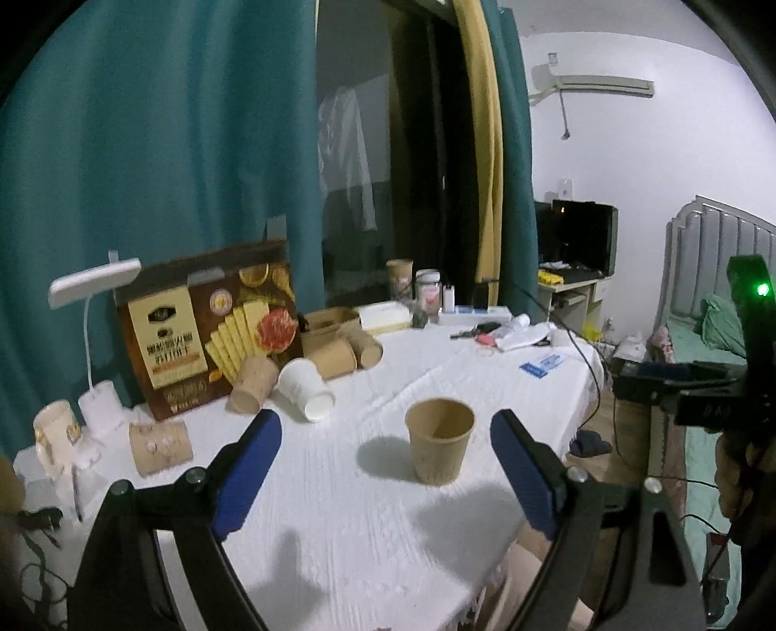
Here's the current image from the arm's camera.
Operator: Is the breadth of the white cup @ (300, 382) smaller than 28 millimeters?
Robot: nope
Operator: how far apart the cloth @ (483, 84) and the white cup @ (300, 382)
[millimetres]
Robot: 1245
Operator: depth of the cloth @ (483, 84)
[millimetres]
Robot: 835
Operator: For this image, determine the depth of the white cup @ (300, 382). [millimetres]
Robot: 427
